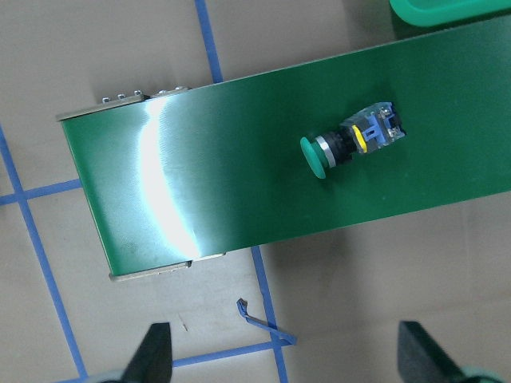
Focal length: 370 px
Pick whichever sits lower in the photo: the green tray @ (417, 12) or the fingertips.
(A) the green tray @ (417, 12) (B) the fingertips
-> (B)
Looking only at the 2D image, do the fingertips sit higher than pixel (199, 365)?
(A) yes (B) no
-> (A)
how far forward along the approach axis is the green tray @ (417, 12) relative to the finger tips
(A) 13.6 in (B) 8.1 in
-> (B)
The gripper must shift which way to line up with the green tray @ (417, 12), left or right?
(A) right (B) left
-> (A)
